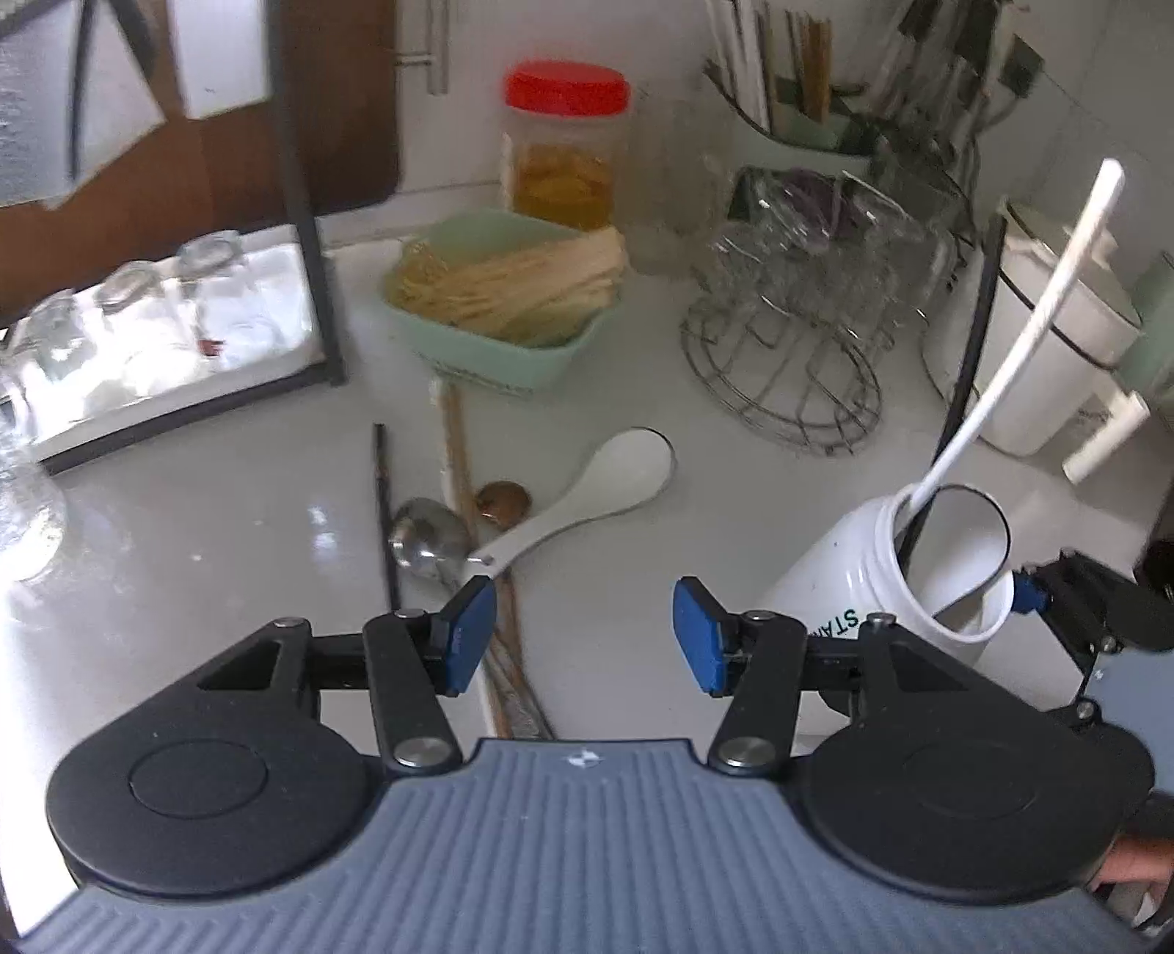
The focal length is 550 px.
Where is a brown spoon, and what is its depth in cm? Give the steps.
Position in the image: (502, 502)
Edge pixels: (485, 518), (523, 486)
Span in pixels = √((523 - 485)² + (518 - 486)²) = 50 px
Actual span ≈ 2.8 cm
Distance from the camera = focal length × actual span / span in pixels = 550 × 2.8 / 50 = 30.8 cm
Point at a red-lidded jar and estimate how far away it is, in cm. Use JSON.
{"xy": [566, 147], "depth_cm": 34.1}
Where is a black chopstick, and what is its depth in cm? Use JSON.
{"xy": [383, 505], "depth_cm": 28.8}
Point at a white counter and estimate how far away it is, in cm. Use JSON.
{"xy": [221, 528], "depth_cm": 26.3}
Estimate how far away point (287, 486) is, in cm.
28.6
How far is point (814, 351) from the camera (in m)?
0.423
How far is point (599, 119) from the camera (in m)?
0.326
